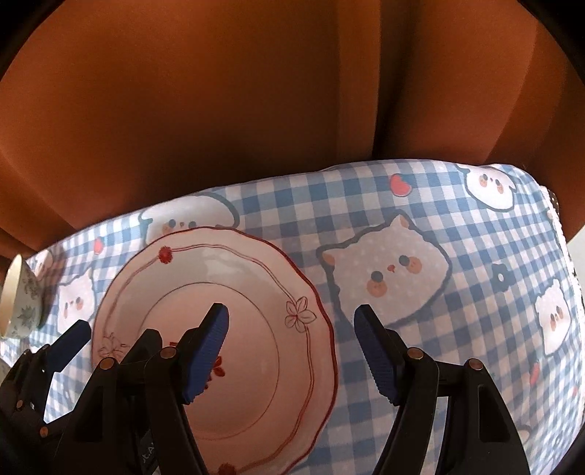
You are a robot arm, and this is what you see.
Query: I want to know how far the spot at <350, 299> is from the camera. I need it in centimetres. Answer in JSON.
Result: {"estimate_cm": 14.7}
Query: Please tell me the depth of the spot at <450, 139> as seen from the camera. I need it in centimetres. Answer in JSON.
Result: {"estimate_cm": 17.1}
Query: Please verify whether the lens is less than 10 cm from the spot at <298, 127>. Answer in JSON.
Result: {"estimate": false}
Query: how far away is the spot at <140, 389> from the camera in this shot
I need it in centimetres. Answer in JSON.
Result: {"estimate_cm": 5.7}
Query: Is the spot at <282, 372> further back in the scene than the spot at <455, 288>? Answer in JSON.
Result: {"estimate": false}
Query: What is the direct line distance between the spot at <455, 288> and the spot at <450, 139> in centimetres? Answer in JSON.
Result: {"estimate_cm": 15.6}
